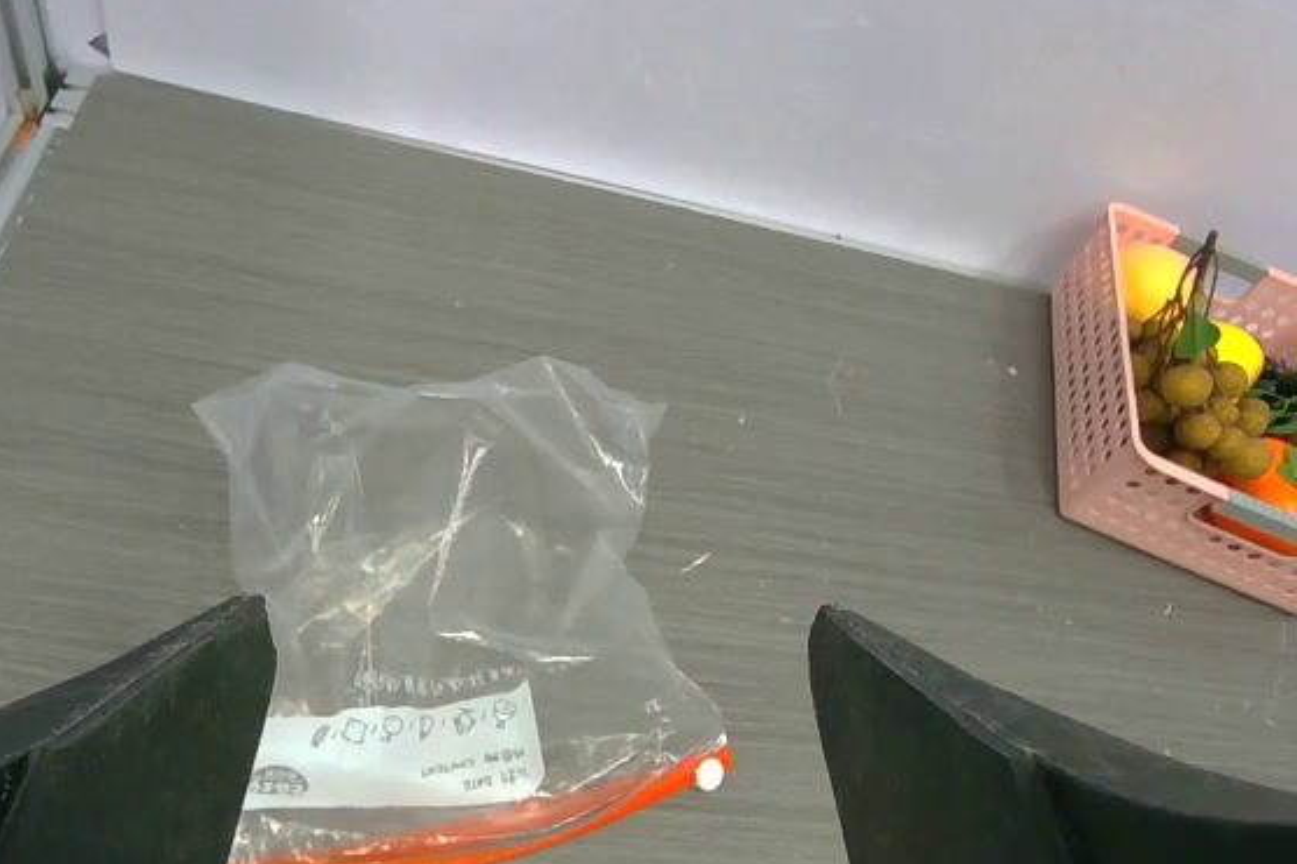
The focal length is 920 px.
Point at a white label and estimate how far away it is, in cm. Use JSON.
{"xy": [471, 751], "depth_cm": 41.5}
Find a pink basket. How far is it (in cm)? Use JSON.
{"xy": [1123, 490], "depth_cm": 58.9}
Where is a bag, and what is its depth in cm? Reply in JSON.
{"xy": [483, 699], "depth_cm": 42.0}
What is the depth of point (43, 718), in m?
0.095
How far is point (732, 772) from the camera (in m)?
0.470
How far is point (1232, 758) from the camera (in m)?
0.556
